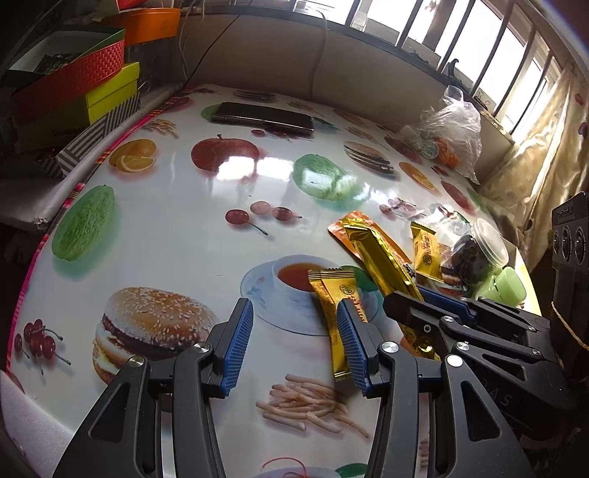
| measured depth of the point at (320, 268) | 7.2 in. |
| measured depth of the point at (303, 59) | 15.5 in. |
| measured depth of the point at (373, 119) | 19.9 in. |
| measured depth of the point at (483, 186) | 23.2 in. |
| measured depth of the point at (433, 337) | 3.9 in. |
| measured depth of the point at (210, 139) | 10.1 in. |
